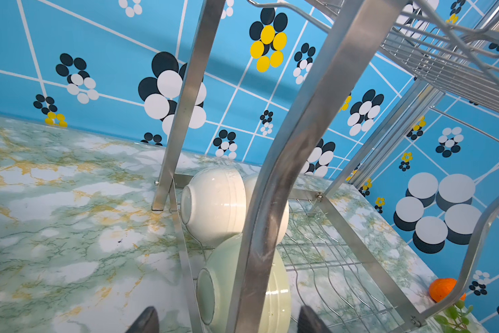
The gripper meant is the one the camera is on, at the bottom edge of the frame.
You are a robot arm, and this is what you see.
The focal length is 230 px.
[INFO] shift to point the jaws at the rack leg at x=210, y=28: 0.02 meters left / 0.12 meters up
[INFO] the cream-white bowl at x=216, y=276 distance (gripper tips): 0.13 meters
[INFO] the rack leg at x=210, y=28 ahead of fingertips along the approach axis: 0.23 meters
